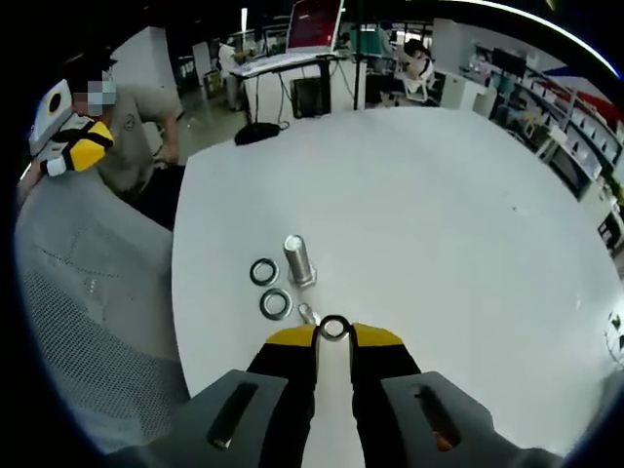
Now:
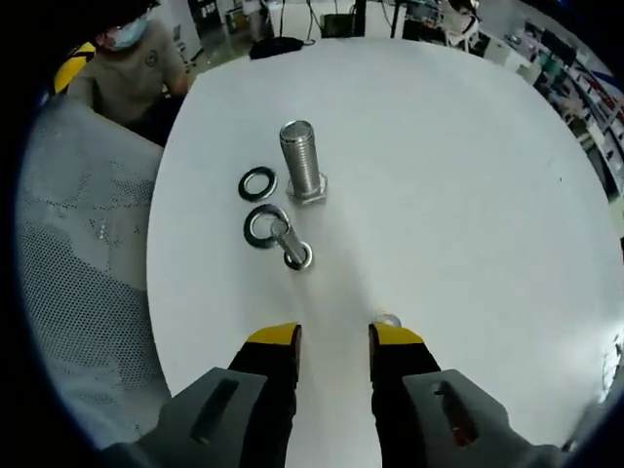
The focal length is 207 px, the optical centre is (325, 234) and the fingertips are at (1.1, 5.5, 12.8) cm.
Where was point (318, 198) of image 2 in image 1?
[311, 282]
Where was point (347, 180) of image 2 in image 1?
[332, 258]
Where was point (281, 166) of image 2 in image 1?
[280, 258]
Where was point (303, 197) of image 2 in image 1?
[301, 282]
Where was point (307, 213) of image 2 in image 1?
[305, 292]
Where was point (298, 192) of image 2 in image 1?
[297, 279]
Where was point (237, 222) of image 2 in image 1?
[253, 302]
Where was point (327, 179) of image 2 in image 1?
[316, 270]
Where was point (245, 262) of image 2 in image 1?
[262, 330]
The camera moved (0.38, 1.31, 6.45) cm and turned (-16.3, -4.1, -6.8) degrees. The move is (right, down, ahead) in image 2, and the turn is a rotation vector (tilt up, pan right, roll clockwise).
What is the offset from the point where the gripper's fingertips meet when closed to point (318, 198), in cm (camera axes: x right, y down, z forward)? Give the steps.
Match in image 1: (311, 282)
Lens distortion: too large to triangulate
Depth ≈ 14.7 cm
Right of the camera = (x − centre x) × depth / focal length = (318 − 325) × 14.7 / 207 = -0.5 cm
Down from the camera = (y − centre y) × depth / focal length = (198 − 234) × 14.7 / 207 = -2.6 cm
Offset = (right, down, depth) − fingertips = (-0.5, -2.6, 14.7) − (1.1, 5.5, 12.8) = (-1.6, -8.1, 1.9) cm
Between the fingers? no
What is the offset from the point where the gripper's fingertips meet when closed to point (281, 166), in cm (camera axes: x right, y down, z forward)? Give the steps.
Match in image 1: (280, 258)
Lens distortion: too large to triangulate
Depth ≈ 17.2 cm
Right of the camera ≈ -3.9 cm
Down from the camera ≈ -6.0 cm
Offset = (right, down, depth) − fingertips = (-3.9, -6.0, 17.2) − (1.1, 5.5, 12.8) = (-5.0, -11.5, 4.4) cm
Between the fingers? no
